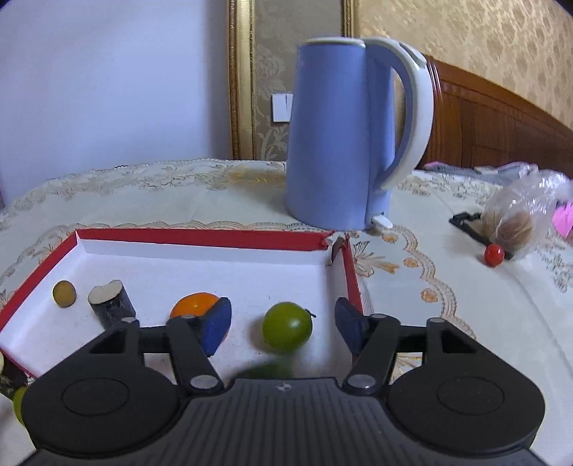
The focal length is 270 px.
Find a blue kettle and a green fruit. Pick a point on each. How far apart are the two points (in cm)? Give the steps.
Blue kettle: at (355, 136), depth: about 26.7 cm
Green fruit: at (287, 325), depth: about 16.4 cm
Difference across the image: about 18.1 cm
Depth difference = 26.7 - 16.4 = 10.3 cm
Distance = sqrt(difference across the image^2 + depth difference^2) = sqrt(18.1^2 + 10.3^2) = 20.8 cm
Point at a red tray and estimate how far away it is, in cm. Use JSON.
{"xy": [201, 234], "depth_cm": 25.6}
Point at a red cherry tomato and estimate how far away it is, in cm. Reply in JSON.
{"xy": [494, 255], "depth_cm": 24.4}
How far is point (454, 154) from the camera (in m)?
0.811
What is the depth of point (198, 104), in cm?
78.0
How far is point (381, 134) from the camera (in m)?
0.264
